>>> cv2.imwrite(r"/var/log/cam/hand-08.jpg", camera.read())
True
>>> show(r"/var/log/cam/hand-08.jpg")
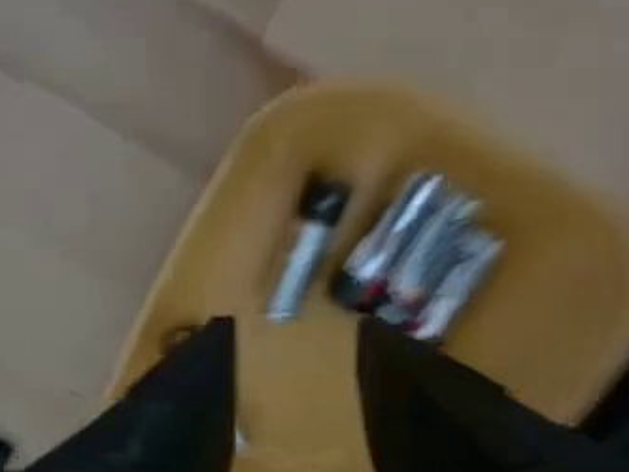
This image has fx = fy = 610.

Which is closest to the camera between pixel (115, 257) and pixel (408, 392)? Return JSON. {"estimate": "pixel (408, 392)"}
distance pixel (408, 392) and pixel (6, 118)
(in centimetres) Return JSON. {"estimate_cm": 16}
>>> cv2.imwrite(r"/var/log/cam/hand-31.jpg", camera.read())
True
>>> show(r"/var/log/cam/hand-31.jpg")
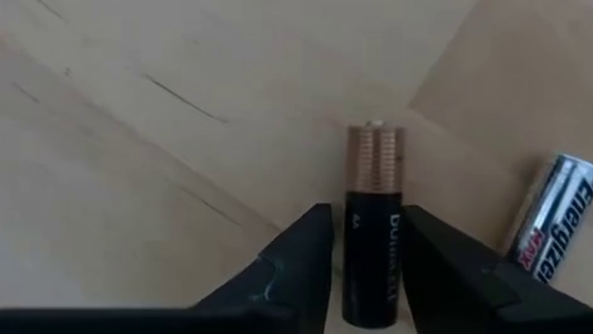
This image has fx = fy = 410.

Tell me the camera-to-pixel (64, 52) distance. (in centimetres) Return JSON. {"estimate_cm": 11}
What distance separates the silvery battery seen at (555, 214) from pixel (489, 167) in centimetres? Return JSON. {"estimate_cm": 2}
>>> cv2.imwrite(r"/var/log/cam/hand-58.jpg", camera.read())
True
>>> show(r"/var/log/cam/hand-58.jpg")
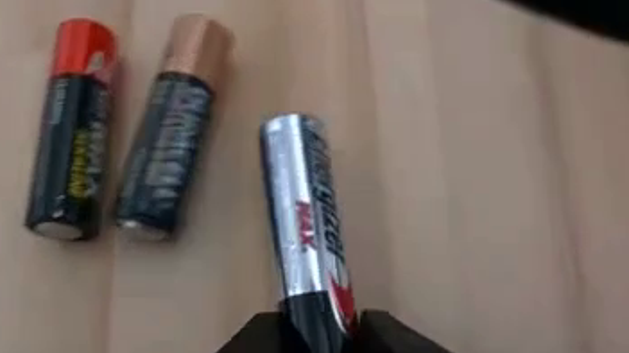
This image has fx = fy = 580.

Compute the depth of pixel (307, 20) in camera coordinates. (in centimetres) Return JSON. {"estimate_cm": 14}
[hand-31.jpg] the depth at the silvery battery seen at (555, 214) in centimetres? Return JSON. {"estimate_cm": 9}
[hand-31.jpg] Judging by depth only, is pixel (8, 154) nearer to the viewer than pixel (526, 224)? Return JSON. {"estimate": false}
